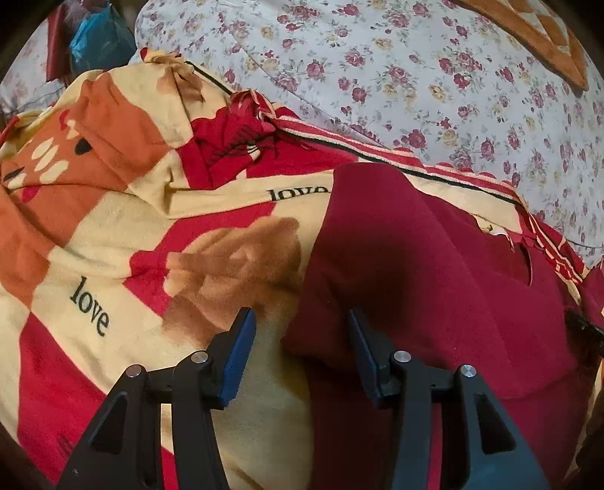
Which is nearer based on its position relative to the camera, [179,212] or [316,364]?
[316,364]

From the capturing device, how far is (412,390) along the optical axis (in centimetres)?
5.8

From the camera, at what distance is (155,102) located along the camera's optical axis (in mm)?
199

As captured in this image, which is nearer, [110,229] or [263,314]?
[263,314]

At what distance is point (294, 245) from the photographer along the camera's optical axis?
0.531 ft

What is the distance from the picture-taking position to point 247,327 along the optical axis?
10.5 cm

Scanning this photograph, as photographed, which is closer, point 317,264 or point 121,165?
point 317,264

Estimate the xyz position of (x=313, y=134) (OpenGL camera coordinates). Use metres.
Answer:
(0.014, 0.143, -0.255)

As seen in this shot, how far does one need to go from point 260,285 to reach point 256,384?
6.1 centimetres

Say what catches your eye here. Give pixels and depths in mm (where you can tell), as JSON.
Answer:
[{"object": "orange cushion", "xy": [529, 29]}, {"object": "dark red garment", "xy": [415, 245]}, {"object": "white floral bedsheet", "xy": [377, 75], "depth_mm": 229}, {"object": "blue bag", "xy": [98, 41]}, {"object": "patterned blanket", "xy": [113, 225], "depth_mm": 155}]

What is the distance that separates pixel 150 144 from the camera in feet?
0.625

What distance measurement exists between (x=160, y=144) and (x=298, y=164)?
0.526 feet

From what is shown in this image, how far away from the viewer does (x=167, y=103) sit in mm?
207

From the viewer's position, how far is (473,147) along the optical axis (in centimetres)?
22.9

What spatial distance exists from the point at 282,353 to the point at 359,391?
0.047 meters

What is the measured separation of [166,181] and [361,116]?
24.6 cm

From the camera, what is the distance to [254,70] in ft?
0.836

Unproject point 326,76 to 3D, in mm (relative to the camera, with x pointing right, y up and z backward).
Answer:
(32, 236, -244)
